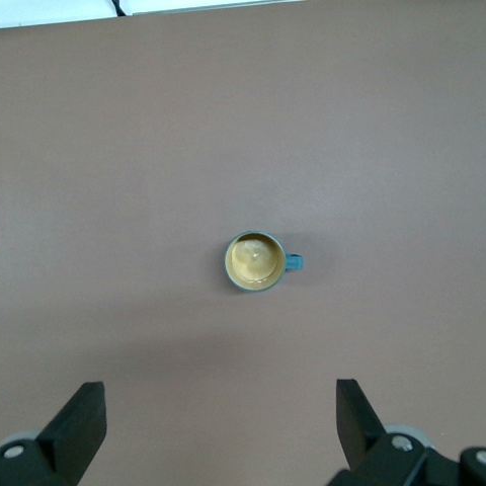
Prompt: gripper axis vs the handle located at (293, 260): inside 2 inches?
Response: No

Prompt: gripper has to go right for the cup located at (257, 260)?
Response: Yes

Prompt: Is the gripper going to be short of the handle located at (293, 260) even after moving 12 inches in the direction it points?
Response: Yes

